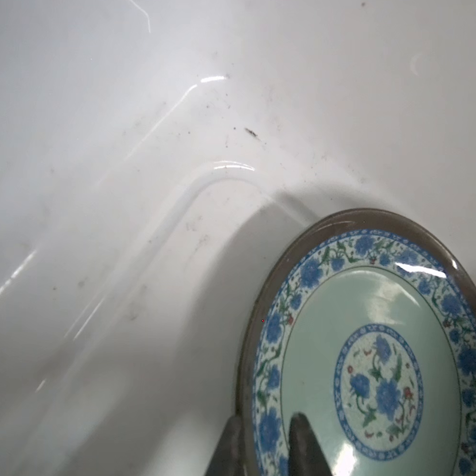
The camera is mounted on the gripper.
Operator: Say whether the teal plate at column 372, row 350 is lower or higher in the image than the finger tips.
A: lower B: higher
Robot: B
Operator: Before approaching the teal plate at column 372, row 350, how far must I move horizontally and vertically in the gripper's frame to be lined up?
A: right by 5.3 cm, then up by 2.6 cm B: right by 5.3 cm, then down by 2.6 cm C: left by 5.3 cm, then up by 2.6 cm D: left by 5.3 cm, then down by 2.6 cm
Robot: B
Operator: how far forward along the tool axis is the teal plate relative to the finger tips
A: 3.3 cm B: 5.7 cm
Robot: B
